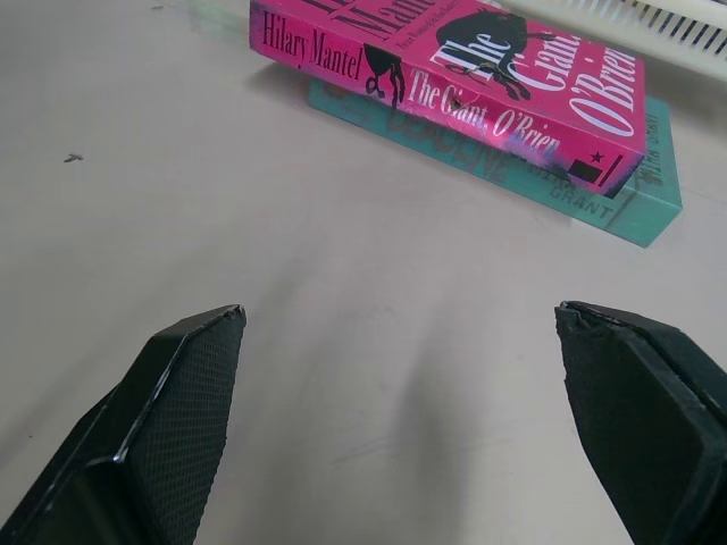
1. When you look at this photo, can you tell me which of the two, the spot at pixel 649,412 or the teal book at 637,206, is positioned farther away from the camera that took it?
The teal book at 637,206 is further.
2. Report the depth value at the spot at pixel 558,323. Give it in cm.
Maybe 10.0 cm.
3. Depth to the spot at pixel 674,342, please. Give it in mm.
70 mm.
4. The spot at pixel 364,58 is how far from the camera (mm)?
Somewhere near 278 mm.
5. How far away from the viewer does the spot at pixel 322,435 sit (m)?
I'd say 0.167 m.
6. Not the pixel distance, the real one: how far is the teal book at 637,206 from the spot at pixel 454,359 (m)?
Roughly 0.180 m.
